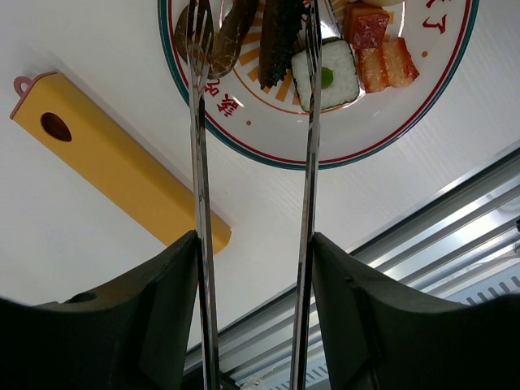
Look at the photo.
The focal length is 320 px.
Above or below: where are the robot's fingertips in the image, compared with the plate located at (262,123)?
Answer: Below.
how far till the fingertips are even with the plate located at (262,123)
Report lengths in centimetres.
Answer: 12.4 cm.
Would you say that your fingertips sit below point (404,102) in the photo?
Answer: Yes.
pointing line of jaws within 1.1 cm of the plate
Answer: No.
